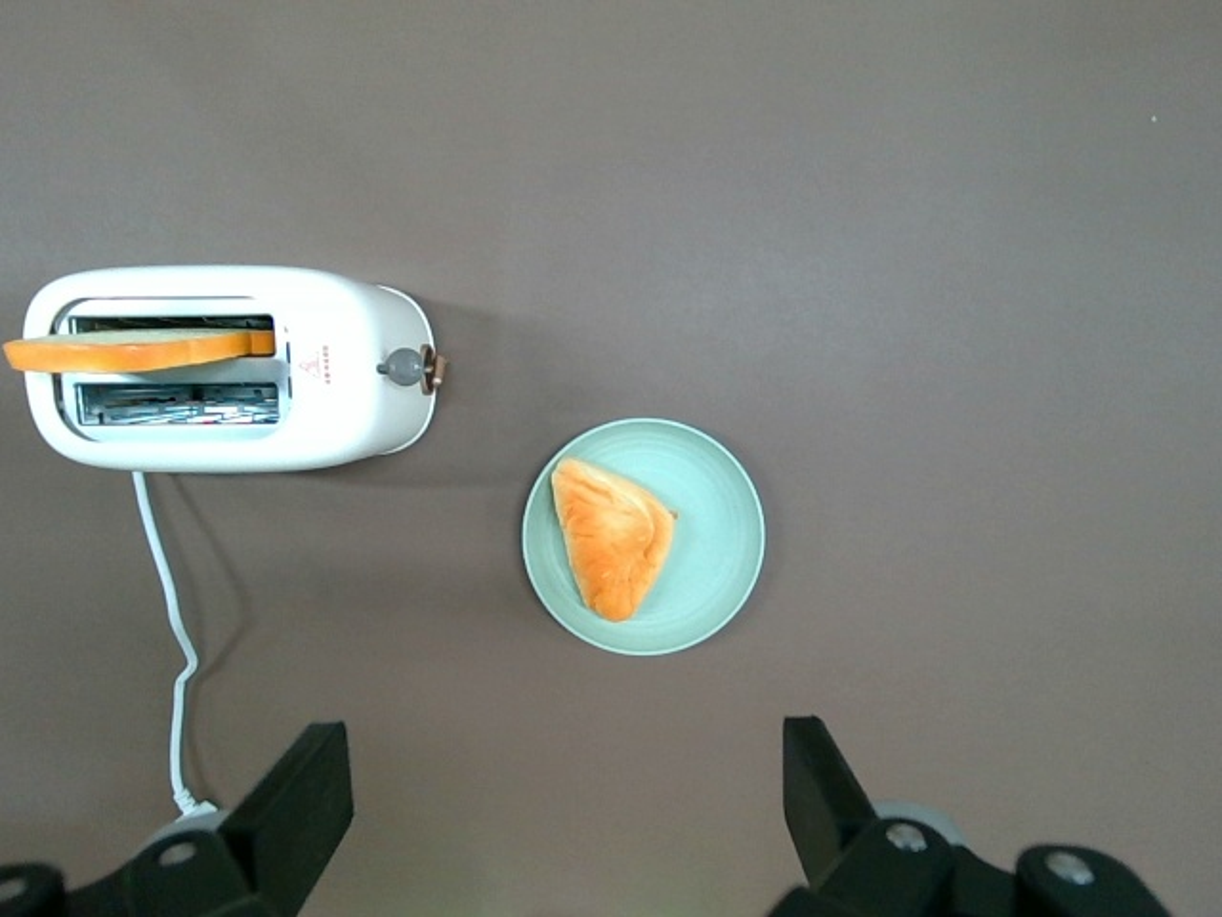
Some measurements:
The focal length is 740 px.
[INFO] breadth of the bread slice @ x=617, y=526: 0.09 m
[INFO] the toaster depth value: 0.46 m
